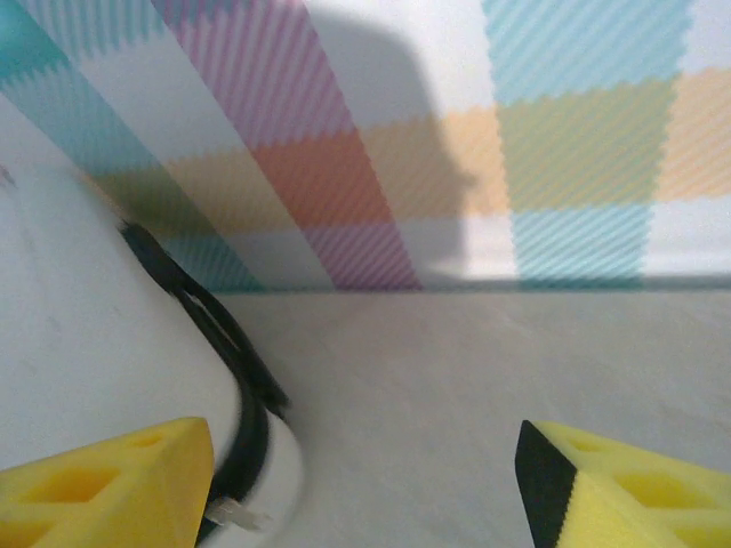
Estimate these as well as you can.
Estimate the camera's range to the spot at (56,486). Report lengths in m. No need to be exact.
Around 0.07 m.
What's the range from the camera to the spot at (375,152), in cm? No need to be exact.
Around 30 cm.
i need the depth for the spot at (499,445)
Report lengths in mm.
Around 303 mm.
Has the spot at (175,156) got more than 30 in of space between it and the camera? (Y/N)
N.
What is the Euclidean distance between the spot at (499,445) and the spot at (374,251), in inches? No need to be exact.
Around 7 in.
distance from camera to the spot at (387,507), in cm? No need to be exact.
Around 30 cm.
